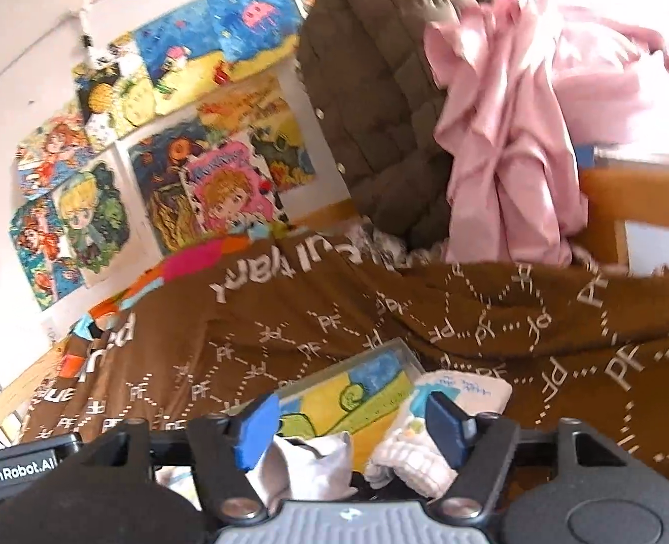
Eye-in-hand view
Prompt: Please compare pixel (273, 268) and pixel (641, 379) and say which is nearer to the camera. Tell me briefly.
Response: It looks like pixel (641, 379) is nearer.

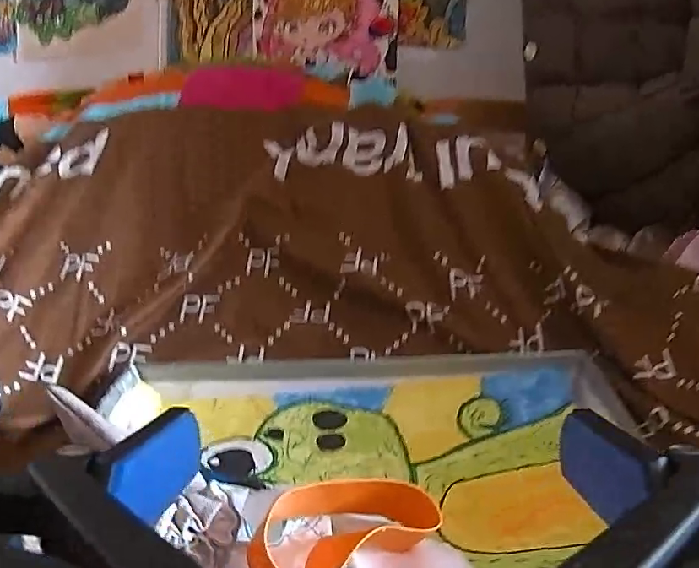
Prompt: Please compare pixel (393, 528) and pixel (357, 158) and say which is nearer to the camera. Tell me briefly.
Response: It looks like pixel (393, 528) is nearer.

